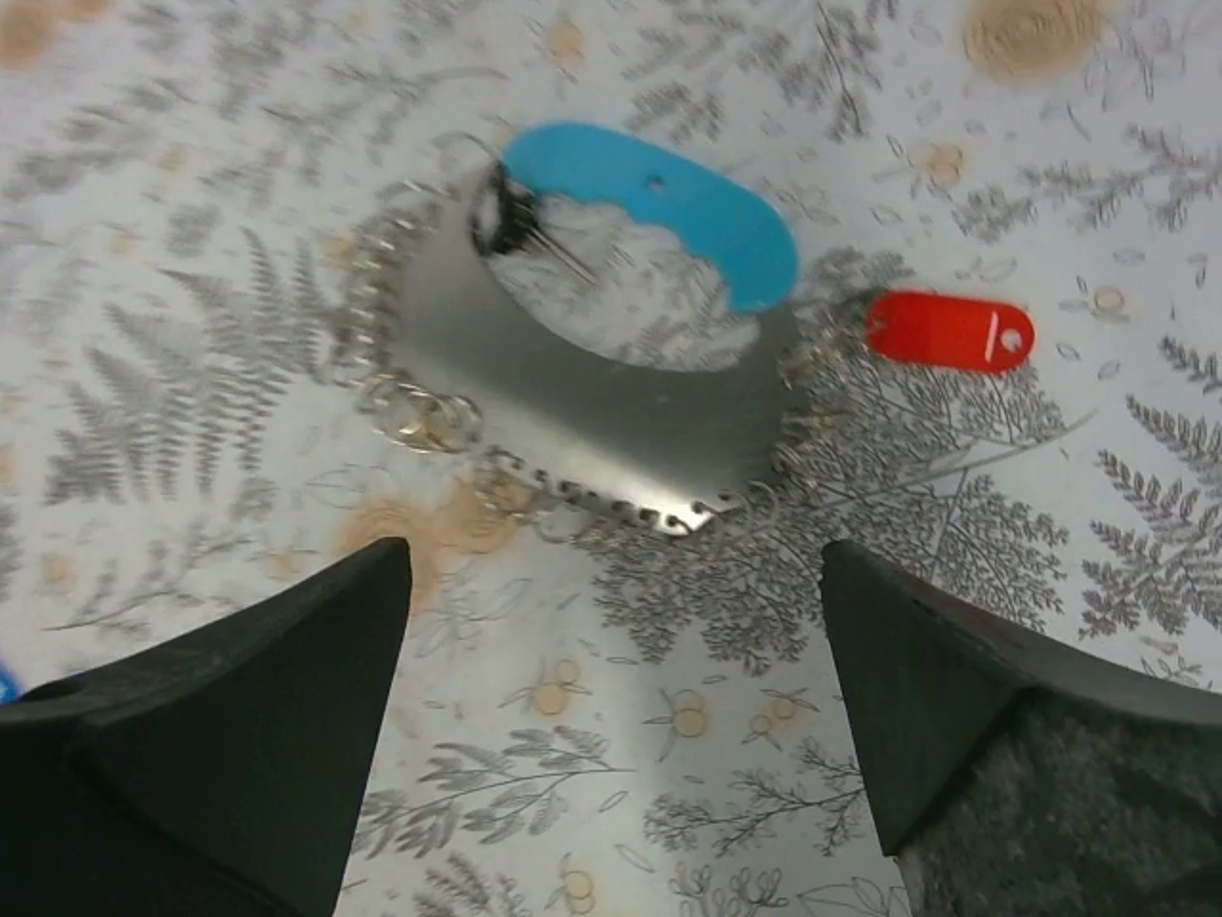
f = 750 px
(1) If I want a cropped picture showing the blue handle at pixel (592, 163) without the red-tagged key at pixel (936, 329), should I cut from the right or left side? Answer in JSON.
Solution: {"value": "right"}
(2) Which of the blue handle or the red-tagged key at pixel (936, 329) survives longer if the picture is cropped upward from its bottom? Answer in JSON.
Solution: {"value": "the blue handle"}
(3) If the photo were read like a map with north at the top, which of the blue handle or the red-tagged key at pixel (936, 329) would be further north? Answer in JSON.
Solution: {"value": "the blue handle"}
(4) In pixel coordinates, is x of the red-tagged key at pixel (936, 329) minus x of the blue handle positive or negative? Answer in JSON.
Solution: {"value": "positive"}
